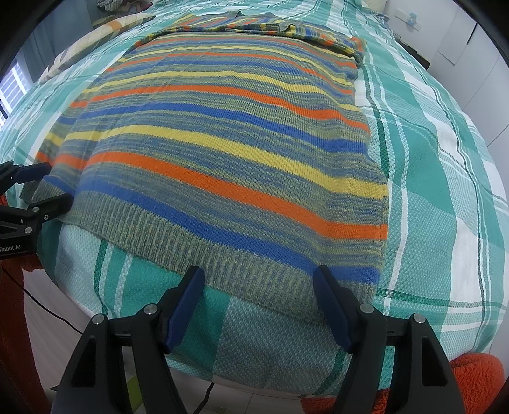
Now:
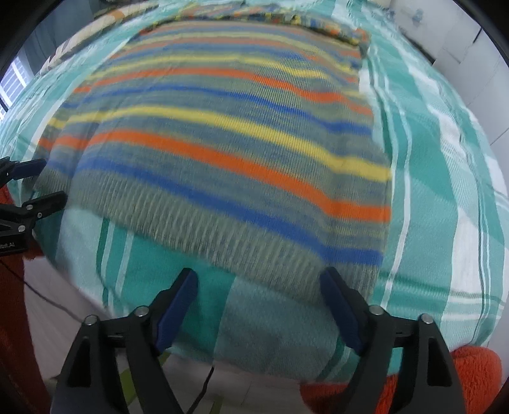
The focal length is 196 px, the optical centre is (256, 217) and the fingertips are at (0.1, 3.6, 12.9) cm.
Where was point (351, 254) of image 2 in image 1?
[347, 272]
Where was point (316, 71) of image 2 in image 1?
[311, 85]
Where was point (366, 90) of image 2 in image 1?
[362, 102]
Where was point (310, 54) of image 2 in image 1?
[306, 67]
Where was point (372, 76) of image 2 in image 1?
[368, 87]
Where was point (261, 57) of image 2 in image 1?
[255, 72]
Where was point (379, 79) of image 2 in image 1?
[375, 89]
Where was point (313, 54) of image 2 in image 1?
[309, 66]
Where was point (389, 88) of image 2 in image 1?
[385, 97]
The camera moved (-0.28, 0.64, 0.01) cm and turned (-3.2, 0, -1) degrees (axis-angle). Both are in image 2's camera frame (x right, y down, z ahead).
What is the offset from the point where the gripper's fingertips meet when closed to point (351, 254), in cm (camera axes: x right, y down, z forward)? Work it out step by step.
In image 1: (347, 272)
Lens distortion: too large to triangulate
Estimated depth ≈ 9.6 cm
Right of the camera ≈ 5.2 cm
Down from the camera ≈ 2.0 cm
From the fingertips = (right, down, depth) - fingertips = (5.2, 2.0, 9.6) - (0.1, 3.6, 12.9) = (5.1, -1.6, -3.3) cm
Would the fingertips close on that exact spot? no
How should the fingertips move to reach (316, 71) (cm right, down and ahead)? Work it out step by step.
In image 1: (311, 85)
Lens distortion: too large to triangulate
Estimated depth ≈ 13.4 cm
Right of the camera ≈ 5.4 cm
Down from the camera ≈ -13.2 cm
From the fingertips = (right, down, depth) - fingertips = (5.4, -13.2, 13.4) - (0.1, 3.6, 12.9) = (5.3, -16.8, 0.5) cm
Would the fingertips close on that exact spot? no
